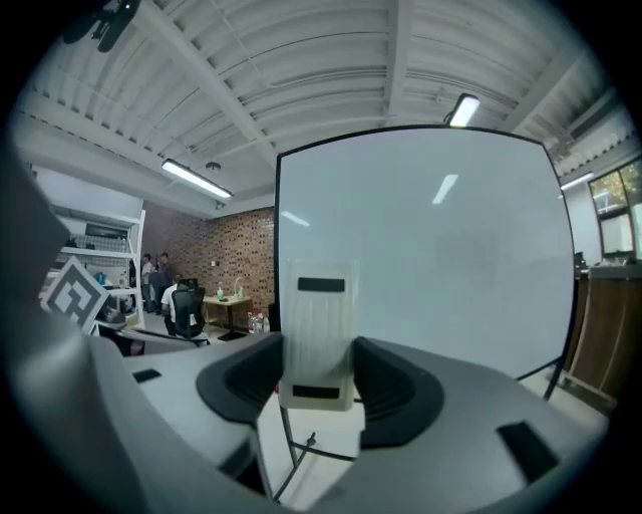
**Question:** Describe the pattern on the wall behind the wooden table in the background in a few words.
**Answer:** Brown brick-like pattern in mixed shades

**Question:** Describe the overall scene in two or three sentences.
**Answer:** A gripper holds a pale, ridged rectangular object in front of a large whiteboard on a stand. Behind it is a workspace with a white beamed ceiling, bright strip lights, shelving and a few people on the left. A window and a dark brown counter or cabinet are visible on the right.

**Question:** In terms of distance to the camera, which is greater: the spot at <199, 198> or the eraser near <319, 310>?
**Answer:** spot at <199, 198>

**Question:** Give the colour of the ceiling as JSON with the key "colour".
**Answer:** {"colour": "white"}

